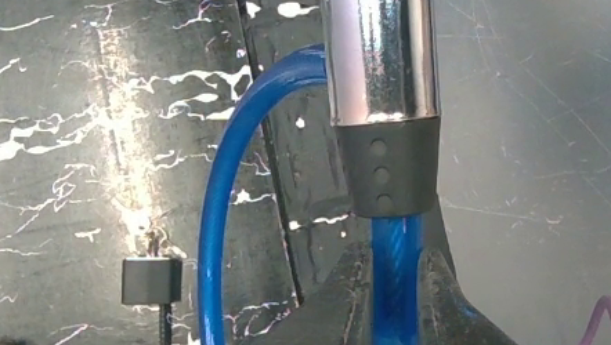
Give me the range from the camera to the spot at (x=333, y=283).
Answer:
Approximately 11.6 centimetres.
How far away from the viewer does the spot at (x=227, y=278) sit?
Answer:
Approximately 44.4 centimetres.
in the picture how much farther away the spot at (x=6, y=11) is than the spot at (x=400, y=98)
Answer:
Approximately 34.5 centimetres.
